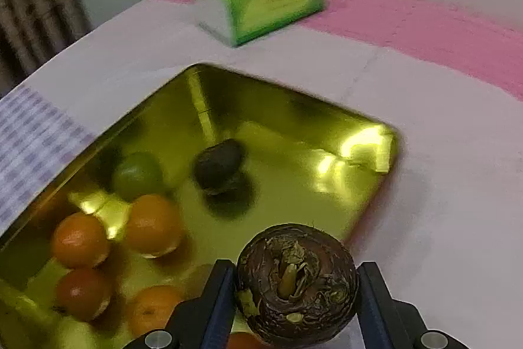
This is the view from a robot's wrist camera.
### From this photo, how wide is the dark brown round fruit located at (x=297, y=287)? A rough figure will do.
approximately 4 cm

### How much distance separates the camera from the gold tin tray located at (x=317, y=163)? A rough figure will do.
approximately 26 cm

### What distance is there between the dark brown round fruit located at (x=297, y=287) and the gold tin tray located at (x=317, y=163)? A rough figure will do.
approximately 16 cm

